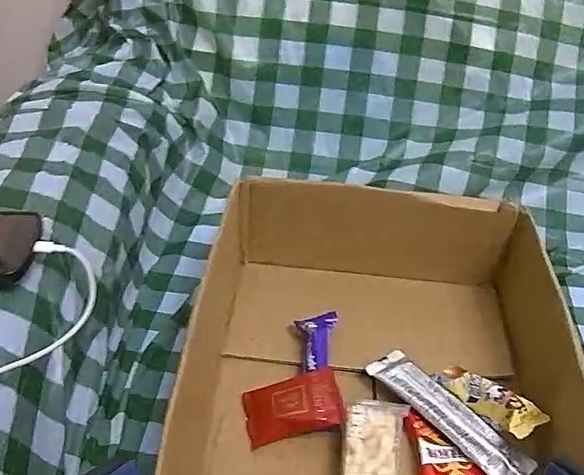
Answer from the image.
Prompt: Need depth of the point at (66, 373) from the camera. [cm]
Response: 44.5cm

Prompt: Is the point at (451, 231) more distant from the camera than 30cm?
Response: Yes

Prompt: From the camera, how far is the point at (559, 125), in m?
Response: 0.710m

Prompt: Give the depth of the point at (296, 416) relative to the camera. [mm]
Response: 451mm

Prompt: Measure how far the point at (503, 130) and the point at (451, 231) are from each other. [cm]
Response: 22.3cm

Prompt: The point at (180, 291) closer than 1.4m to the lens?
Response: Yes

